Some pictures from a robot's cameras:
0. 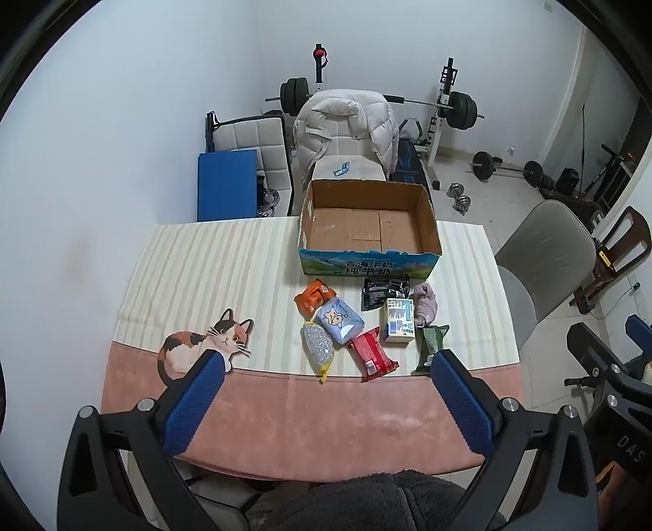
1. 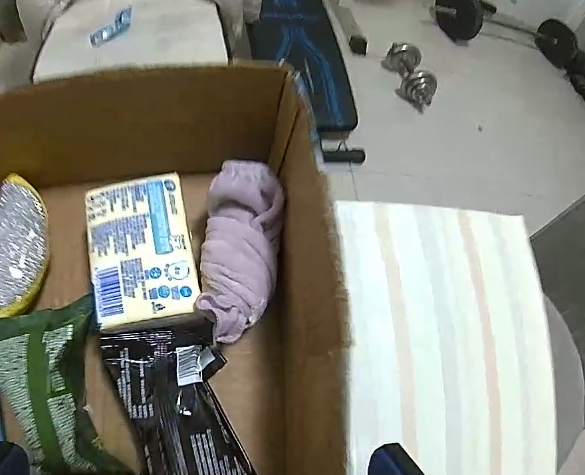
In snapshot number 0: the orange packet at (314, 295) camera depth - 55.7 cm
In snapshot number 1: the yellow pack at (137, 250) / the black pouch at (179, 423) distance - 9.9 cm
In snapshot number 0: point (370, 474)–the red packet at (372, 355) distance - 25.9 cm
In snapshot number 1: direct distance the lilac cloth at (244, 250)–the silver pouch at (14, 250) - 14.7 cm
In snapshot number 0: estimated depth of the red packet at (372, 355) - 48.9 cm
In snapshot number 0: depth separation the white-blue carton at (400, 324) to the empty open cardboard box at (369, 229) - 17.9 cm
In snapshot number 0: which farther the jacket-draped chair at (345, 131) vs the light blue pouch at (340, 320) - the jacket-draped chair
